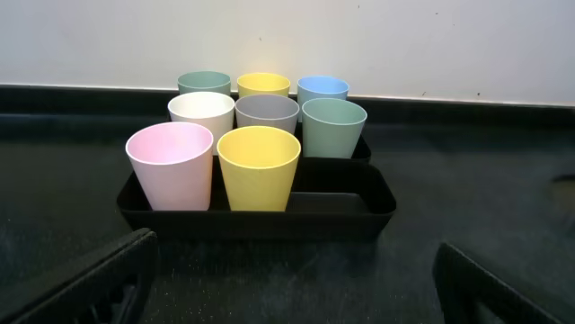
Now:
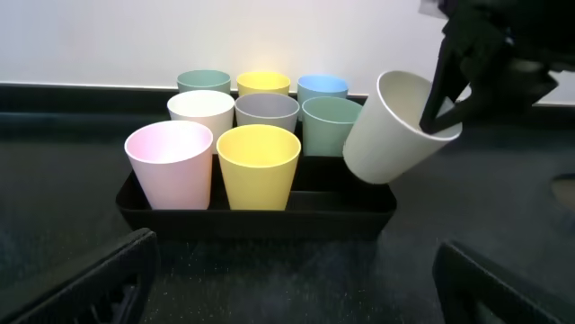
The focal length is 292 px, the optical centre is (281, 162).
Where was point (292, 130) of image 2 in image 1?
[292, 131]
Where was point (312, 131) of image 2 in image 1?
[311, 133]
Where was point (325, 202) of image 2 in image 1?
[325, 203]
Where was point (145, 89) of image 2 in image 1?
[146, 90]
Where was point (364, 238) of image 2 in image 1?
[363, 238]
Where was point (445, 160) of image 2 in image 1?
[444, 161]
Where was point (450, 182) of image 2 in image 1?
[449, 183]
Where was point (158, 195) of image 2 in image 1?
[159, 196]
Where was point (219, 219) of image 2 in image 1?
[220, 220]
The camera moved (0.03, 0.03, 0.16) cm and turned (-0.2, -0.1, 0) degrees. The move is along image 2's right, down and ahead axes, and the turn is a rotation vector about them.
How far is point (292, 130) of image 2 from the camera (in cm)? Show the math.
Match in image 1: (292, 131)
Lens distortion: small
Without the rotation = (292, 131) rotated by (0.2, 0.1, 0) degrees = (293, 130)
Shift in x = 293 - 292 = 1 px, too small to triangulate
Depth by eye ~ 35.6 cm
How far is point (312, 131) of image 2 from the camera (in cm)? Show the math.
Match in image 1: (311, 133)
Lens distortion: small
Without the rotation = (311, 133) rotated by (0.2, 0.1, 0) degrees = (312, 132)
Shift in y = 132 - 131 = 1 px, too small to triangulate
Depth by eye ~ 34.5 cm
